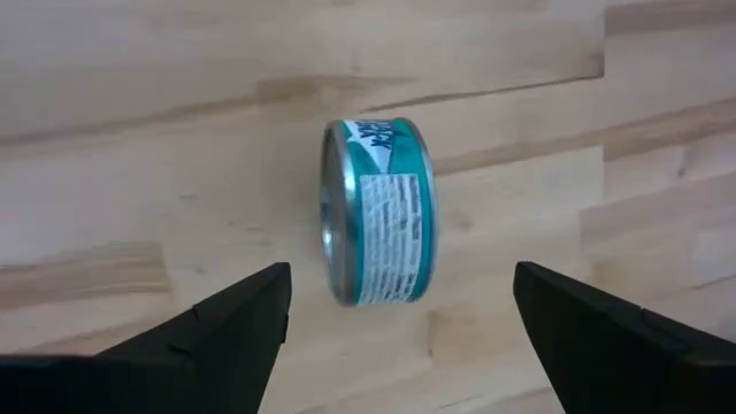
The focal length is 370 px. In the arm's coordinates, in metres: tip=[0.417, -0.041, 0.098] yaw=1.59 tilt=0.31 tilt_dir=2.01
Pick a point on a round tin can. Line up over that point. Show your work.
Round tin can: at (376, 188)
Going straight down, the gripper lands at: (381, 250)
Error right in the picture ≈ 0.000 m
Error up in the picture ≈ 0.022 m
Picture right, in the arm's axes = (cos(yaw), sin(yaw)) = (cos(1.59), sin(1.59)) = (-0.019, 1.000)
Picture up, in the arm's axes = (-sin(yaw), cos(yaw)) = (-1.000, -0.019)
Move = error right × picture right + error up × picture up = 0.000 × (-0.019, 1.000) + 0.022 × (-1.000, -0.019) = (-0.022, 0.000) m
New position = tip + move = (0.417, -0.041) + (-0.022, 0.000) = (0.395, -0.041) m
Distance to move = √((-0.022)² + 0.000²) = 0.022 m
Lined up to begin with (within 0.02 m)? 0.022 ≥ 0.02, so no
